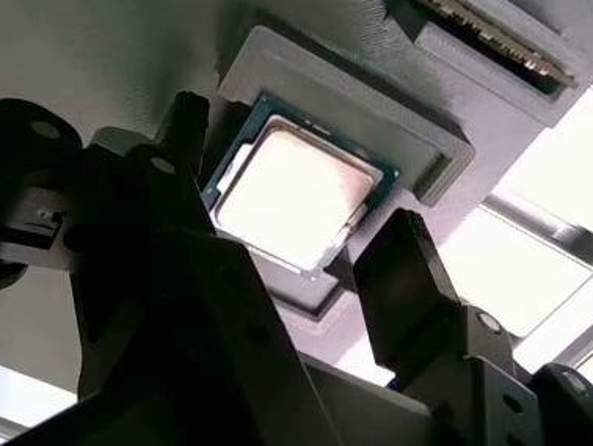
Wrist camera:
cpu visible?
yes

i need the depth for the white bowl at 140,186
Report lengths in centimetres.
can't see any white bowl

